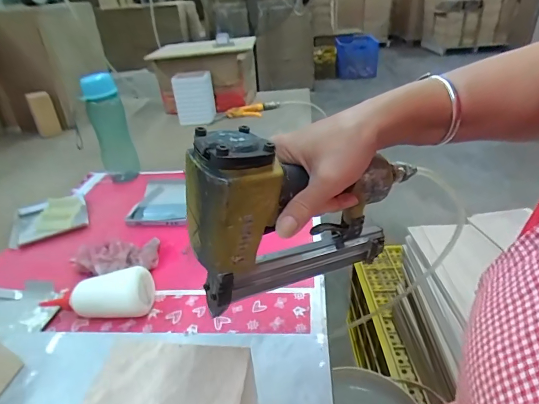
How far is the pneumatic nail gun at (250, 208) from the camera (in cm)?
34.0
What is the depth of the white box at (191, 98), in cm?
122.1
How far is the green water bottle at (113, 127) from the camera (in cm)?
85.4
